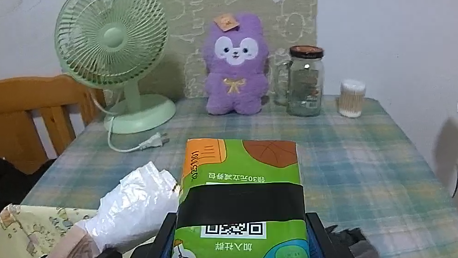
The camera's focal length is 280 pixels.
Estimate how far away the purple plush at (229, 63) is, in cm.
59.9
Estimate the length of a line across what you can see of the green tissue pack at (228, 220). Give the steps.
Real size ≈ 4.8 cm
Edge pixels: (178, 219), (304, 223)
Apparent size = √((304 − 178)² + (223 − 219)²) = 126 px
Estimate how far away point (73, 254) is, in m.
0.111
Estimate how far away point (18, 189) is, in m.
0.678
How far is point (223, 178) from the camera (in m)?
0.114
